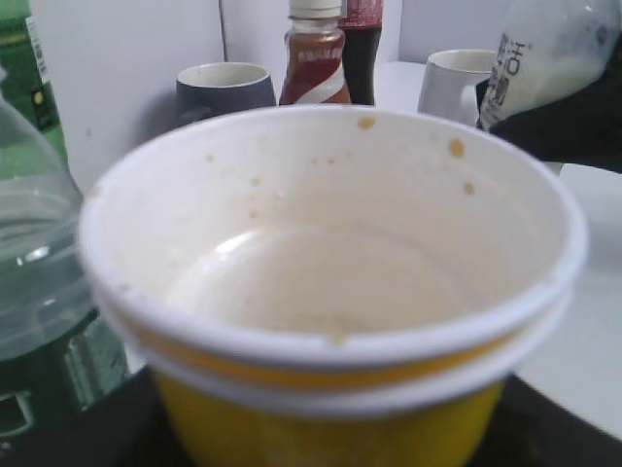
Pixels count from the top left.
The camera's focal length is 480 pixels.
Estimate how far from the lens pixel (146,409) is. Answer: About 7.2 centimeters
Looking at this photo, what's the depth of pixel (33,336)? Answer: About 14.8 centimeters
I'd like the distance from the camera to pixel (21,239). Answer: About 14.4 centimeters
